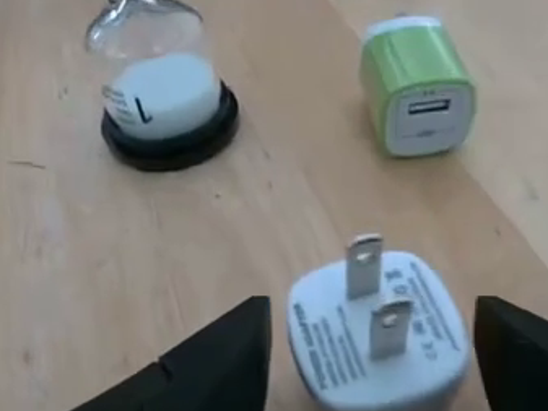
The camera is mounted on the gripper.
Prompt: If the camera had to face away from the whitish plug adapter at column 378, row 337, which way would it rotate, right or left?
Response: left

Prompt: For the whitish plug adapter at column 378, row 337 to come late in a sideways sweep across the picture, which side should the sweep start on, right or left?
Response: left

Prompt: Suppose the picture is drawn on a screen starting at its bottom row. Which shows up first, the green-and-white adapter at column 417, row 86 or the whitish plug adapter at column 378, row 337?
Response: the whitish plug adapter

